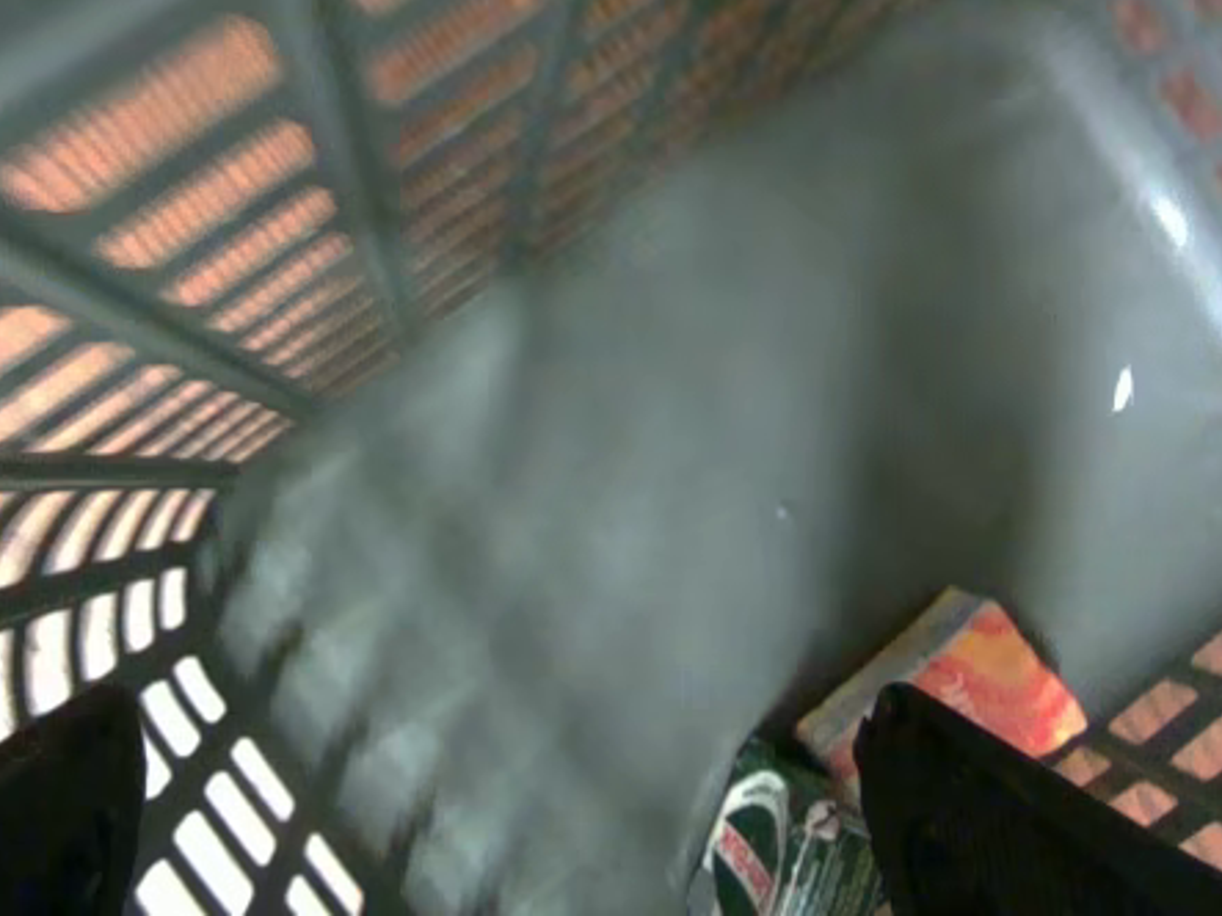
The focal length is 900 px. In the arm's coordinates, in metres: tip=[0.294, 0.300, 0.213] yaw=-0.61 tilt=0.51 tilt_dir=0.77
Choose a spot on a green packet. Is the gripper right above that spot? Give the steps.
Green packet: pixel (784, 851)
Where the gripper would land: (424, 552)
Error right in the image ≈ 0.110 m
Error up in the image ≈ -0.087 m
Image right, in the arm's axes = (cos(yaw), sin(yaw)) = (cos(-0.61), sin(-0.61)) = (0.820, -0.573)
Image up, in the arm's axes = (-sin(yaw), cos(yaw)) = (0.573, 0.820)
Move = error right × image right + error up × image up = 0.110 × (0.820, -0.573) + (-0.087) × (0.573, 0.820) = (0.040, -0.134) m
New position = tip + move = (0.294, 0.300) + (0.040, -0.134) = (0.334, 0.166) m
Distance to move = √(0.040² + (-0.134)²) = 0.140 m
Lined up (within 0.02 m)? 0.140 ≥ 0.02, so no
